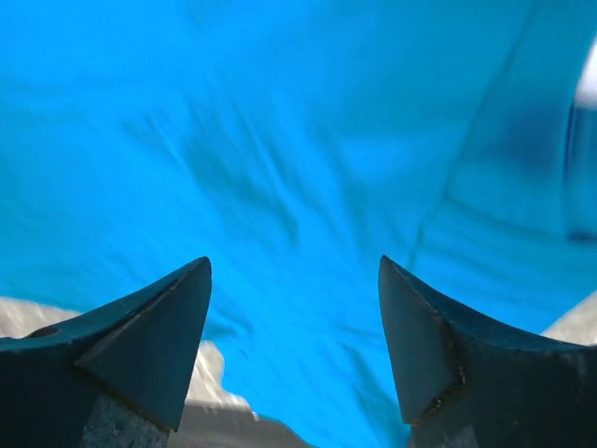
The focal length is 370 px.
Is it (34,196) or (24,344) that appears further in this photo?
(34,196)

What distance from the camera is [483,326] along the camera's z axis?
0.081m

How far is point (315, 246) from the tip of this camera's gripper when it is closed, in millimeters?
95

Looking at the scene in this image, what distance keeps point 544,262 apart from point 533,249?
0.010 meters

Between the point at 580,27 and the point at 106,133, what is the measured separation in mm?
275

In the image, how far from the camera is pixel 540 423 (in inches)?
2.01

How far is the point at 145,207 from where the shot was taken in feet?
0.911

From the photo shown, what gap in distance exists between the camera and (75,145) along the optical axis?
273 mm

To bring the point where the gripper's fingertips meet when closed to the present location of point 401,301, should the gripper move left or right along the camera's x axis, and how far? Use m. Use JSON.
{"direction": "right", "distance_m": 0.034}

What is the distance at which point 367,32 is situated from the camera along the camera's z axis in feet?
0.565

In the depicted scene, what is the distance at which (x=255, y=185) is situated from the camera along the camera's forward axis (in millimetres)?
236

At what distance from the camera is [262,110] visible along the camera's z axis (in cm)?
21.0

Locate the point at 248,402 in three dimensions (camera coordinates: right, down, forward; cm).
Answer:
(-5.5, 17.4, 35.2)

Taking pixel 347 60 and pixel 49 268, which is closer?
pixel 347 60

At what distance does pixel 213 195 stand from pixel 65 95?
12.6 cm

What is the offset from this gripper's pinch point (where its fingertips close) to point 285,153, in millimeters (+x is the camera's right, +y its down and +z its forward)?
(-7, -59, 69)

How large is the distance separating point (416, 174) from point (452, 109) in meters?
0.037

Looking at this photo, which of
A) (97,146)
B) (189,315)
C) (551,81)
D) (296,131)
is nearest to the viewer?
(189,315)

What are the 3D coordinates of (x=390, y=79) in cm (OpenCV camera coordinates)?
(4.1, -7.0, 17.9)

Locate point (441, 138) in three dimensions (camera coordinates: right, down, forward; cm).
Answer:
(6.8, -4.2, 18.4)

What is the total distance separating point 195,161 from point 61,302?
0.267 metres

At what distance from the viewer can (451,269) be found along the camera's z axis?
21.8 cm

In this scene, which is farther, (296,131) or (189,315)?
(296,131)

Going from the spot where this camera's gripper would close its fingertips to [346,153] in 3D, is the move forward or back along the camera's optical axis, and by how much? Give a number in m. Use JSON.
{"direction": "forward", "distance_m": 0.056}

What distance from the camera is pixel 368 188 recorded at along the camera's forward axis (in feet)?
0.692

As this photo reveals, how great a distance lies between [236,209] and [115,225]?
0.120 m

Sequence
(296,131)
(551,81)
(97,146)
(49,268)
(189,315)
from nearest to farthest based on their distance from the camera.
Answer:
(189,315)
(551,81)
(296,131)
(97,146)
(49,268)
